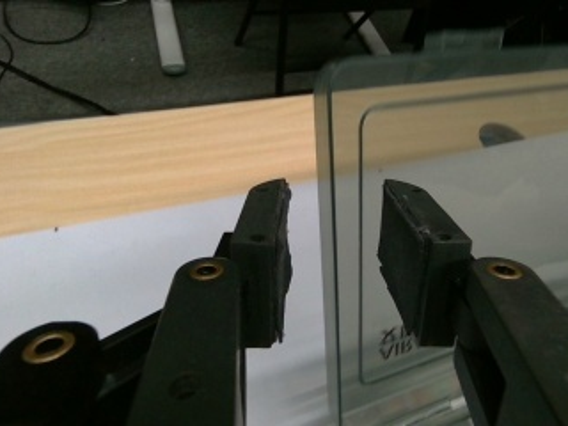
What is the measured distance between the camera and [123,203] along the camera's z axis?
25.2cm

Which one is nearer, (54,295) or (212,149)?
(54,295)

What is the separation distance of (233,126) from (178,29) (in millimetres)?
1272

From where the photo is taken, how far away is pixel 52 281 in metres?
0.200

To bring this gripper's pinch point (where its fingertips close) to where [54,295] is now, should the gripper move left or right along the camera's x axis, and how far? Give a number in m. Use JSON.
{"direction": "left", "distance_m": 0.130}

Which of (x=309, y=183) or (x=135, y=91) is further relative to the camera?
(x=135, y=91)

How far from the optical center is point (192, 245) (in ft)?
0.716

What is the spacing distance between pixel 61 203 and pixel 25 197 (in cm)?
2.1

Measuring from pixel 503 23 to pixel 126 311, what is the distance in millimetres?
1442

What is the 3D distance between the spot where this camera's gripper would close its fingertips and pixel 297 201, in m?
0.132

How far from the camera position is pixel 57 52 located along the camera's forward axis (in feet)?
4.057

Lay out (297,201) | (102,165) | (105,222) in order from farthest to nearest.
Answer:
(102,165), (297,201), (105,222)

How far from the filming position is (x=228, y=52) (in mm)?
1350

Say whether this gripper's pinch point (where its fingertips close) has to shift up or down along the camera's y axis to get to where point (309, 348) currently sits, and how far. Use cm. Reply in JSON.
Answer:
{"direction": "down", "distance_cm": 6.1}

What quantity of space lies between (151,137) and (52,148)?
63 millimetres

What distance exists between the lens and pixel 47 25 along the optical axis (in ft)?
4.248

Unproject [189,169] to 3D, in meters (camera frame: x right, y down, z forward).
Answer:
(-0.065, -0.030, 0.273)

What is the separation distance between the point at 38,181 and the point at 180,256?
0.114m

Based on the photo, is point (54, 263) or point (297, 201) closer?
point (54, 263)

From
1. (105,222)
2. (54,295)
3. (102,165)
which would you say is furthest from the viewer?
(102,165)

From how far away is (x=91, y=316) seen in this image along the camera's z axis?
192mm

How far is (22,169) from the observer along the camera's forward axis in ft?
0.840

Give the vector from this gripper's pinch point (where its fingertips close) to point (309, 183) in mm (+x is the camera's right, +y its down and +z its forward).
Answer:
(0, -27, 140)

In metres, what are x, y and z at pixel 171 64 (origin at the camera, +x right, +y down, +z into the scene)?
(-0.351, -0.465, 1.232)

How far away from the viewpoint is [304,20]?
60.40 inches

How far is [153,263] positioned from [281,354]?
83mm

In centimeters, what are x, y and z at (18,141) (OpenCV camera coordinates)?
(-17.6, -4.8, 26.8)
